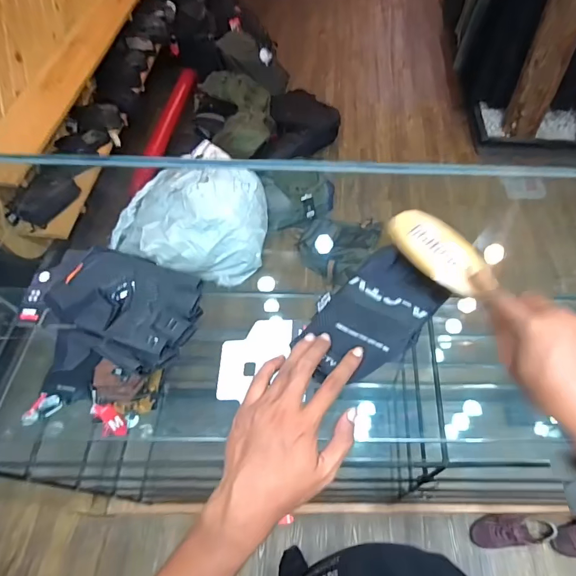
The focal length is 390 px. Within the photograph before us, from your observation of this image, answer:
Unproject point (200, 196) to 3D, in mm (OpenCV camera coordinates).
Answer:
(-337, -369, 1716)

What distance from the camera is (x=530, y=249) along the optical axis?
1.885 meters

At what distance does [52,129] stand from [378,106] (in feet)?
5.805

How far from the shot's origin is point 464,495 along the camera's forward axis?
1212mm

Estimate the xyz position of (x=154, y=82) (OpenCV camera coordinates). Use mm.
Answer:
(-674, -1081, 2295)

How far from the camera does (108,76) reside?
6.808ft

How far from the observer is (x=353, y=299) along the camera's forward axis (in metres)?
0.424

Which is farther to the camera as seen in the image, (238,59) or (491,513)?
(238,59)

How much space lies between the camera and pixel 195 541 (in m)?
0.323

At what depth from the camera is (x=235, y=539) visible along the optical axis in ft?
1.011

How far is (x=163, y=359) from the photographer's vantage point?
0.413 meters

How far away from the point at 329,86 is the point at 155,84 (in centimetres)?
105.4

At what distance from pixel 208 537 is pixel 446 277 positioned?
0.323 metres

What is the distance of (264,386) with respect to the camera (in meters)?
0.369

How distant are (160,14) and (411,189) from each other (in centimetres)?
169.3

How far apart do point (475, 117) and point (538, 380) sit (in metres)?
2.474

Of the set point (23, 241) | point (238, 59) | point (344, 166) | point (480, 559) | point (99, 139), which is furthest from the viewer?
point (238, 59)

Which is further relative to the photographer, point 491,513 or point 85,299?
point 491,513

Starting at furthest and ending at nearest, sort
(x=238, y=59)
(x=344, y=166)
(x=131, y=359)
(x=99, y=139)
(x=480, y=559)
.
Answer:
1. (x=238, y=59)
2. (x=99, y=139)
3. (x=480, y=559)
4. (x=344, y=166)
5. (x=131, y=359)

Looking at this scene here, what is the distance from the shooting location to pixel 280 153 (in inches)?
80.88

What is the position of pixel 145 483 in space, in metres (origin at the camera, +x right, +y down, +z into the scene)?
(-0.436, 0.631, 1.268)

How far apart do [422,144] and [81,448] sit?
2203 millimetres

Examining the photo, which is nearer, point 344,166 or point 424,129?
point 344,166
